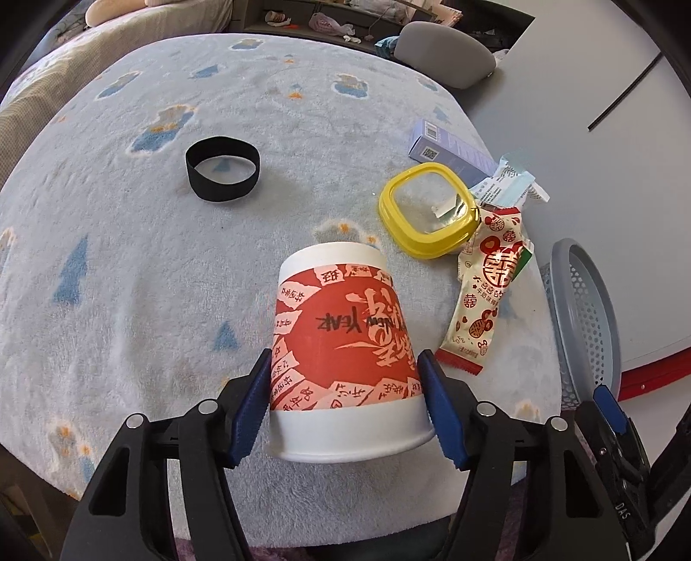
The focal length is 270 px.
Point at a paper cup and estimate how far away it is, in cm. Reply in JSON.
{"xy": [346, 390], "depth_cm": 8.1}
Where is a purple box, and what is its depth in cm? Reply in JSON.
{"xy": [432, 143], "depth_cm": 22.3}
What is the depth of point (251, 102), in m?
0.21
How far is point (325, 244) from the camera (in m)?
0.11
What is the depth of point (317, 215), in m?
0.18
